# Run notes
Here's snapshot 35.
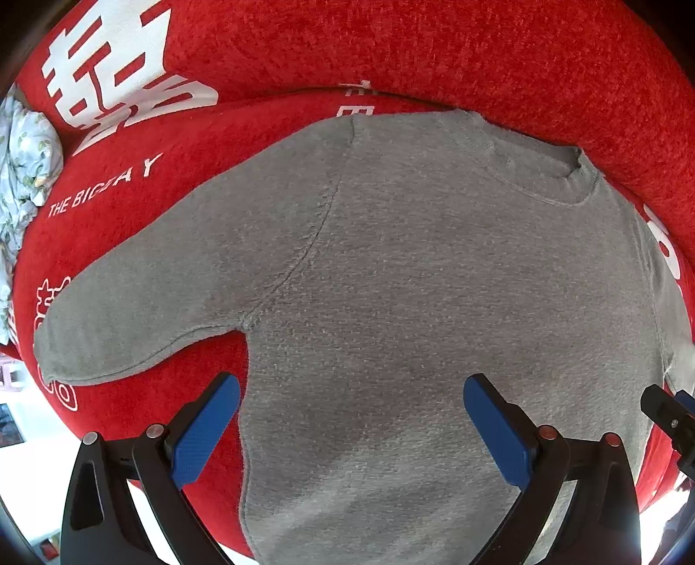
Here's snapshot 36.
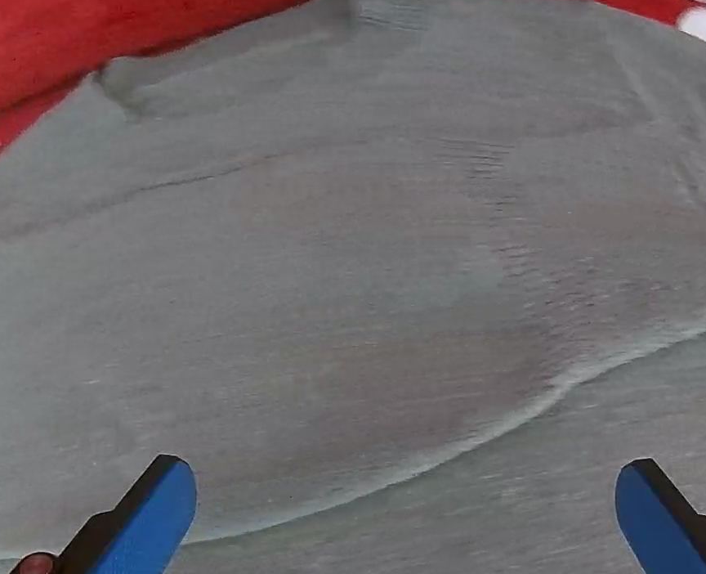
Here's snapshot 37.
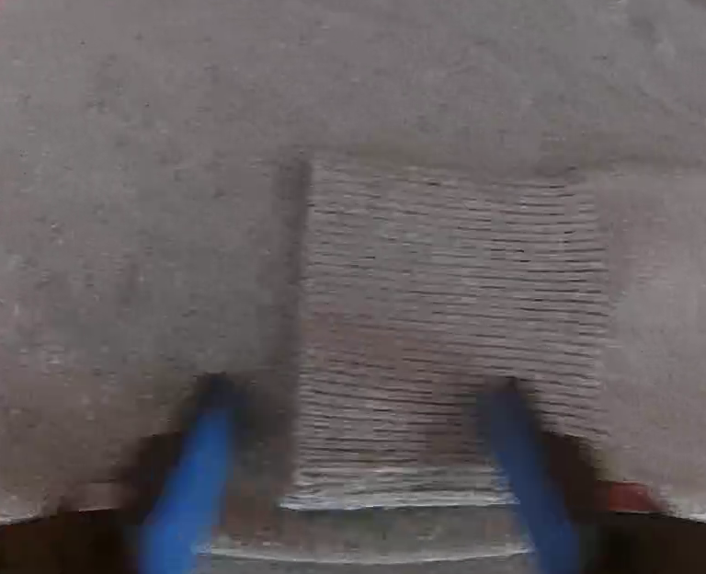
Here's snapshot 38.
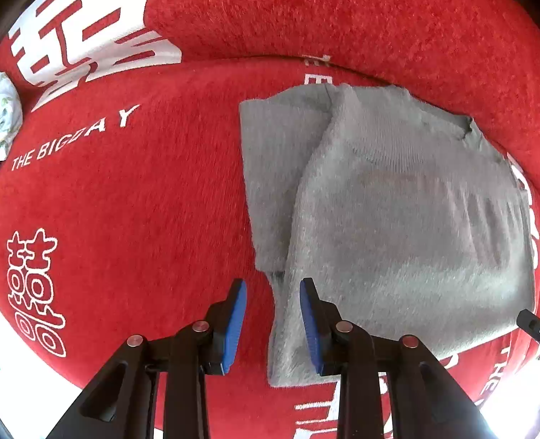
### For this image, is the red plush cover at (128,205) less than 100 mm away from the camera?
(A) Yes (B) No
B

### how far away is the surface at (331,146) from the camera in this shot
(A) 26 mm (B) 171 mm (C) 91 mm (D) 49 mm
B

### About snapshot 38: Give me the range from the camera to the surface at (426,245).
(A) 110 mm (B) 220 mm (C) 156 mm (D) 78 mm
C

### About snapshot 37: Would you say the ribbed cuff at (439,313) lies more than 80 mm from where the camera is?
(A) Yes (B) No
A

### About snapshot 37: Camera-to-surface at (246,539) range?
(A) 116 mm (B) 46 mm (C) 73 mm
A

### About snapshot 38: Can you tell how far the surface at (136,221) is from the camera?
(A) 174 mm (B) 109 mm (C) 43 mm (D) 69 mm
A

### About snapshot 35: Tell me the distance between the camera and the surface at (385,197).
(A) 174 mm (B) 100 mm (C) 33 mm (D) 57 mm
A

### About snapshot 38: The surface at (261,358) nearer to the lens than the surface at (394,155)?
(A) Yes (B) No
A

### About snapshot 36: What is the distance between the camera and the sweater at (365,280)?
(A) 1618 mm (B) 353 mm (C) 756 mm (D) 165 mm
D

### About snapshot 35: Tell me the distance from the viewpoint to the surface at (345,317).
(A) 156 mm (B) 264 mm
A

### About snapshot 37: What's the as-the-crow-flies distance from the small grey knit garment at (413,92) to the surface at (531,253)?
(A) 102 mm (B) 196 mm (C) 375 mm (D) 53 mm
D

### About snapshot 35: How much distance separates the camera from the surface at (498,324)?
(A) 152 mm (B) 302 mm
A

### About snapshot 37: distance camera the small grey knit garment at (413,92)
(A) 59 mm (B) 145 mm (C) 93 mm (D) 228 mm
B

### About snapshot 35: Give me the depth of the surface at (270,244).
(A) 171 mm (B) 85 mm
A

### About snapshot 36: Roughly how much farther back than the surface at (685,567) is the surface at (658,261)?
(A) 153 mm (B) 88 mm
B

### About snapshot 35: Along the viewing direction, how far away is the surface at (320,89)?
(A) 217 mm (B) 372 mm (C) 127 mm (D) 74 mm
A

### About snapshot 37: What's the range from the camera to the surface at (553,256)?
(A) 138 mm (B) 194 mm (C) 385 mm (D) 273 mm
A

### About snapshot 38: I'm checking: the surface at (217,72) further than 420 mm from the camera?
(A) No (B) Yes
A

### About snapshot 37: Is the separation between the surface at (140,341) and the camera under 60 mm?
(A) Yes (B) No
B

